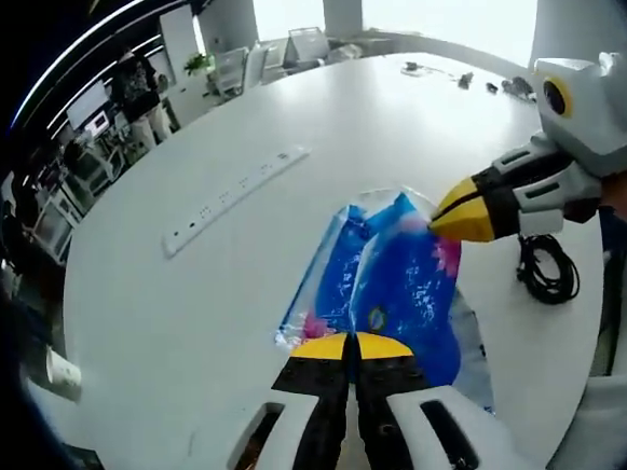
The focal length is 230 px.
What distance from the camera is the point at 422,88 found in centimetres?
57.3

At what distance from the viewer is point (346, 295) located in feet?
0.448

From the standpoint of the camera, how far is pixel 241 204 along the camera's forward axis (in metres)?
0.340

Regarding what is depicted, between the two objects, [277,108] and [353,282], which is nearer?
[353,282]

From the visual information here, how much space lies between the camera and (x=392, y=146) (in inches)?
14.63

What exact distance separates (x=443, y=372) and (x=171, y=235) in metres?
0.413

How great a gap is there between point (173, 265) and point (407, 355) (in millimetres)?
327

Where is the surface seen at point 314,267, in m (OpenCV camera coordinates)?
(0.001, 0.024, 0.167)

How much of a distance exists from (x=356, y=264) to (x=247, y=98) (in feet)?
2.686

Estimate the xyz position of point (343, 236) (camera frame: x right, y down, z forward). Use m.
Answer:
(0.022, 0.001, 0.168)

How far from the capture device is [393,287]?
0.140m

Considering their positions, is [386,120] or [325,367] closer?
[325,367]

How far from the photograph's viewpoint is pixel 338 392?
0.212 ft

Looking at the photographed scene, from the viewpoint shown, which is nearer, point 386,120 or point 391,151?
point 391,151

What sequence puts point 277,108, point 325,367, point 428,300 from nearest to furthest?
point 325,367
point 428,300
point 277,108

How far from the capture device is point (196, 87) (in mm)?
2081

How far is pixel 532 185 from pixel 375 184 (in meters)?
0.234

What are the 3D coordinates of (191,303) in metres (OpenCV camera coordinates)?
(-0.157, 0.084, 0.251)

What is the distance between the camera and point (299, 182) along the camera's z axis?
346 millimetres

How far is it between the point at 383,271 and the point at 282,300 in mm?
131

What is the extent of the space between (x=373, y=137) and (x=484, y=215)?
0.334 m

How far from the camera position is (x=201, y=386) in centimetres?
18.6

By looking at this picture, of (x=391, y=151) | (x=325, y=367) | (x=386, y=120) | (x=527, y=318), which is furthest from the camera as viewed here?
(x=386, y=120)
